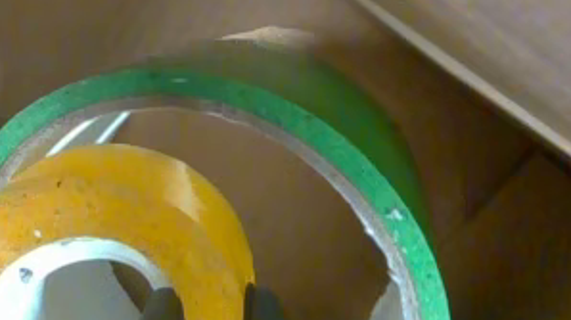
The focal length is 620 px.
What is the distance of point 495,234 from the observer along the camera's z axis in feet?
0.542

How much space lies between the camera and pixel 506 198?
0.550 feet

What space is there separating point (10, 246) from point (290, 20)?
84 millimetres

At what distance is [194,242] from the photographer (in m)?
0.091

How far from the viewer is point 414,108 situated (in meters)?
0.159

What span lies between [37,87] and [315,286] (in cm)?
9.1

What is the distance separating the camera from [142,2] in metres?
0.143

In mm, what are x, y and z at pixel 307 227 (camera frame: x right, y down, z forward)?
(5, 17, 169)

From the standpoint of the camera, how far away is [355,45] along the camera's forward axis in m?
0.151

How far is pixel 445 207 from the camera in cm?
17.0

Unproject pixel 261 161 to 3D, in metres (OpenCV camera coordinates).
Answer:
(-0.007, 0.000, 0.161)

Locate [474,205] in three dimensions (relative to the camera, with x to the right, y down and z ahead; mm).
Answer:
(48, 11, 170)

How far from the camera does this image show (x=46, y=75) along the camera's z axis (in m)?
0.148

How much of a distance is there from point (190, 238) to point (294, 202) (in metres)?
0.076

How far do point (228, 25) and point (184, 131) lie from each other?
0.096 ft

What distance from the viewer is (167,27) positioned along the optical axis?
0.146 m
